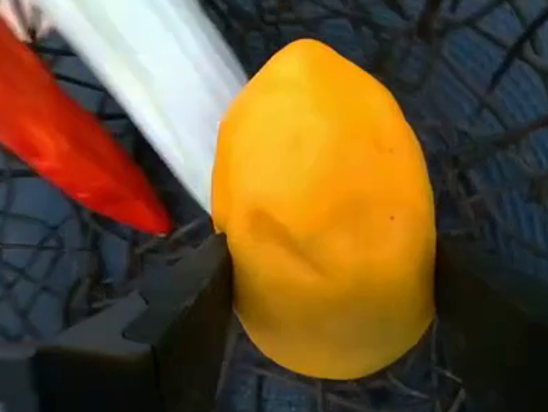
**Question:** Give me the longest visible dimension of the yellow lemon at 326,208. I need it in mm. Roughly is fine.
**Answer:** 76 mm.

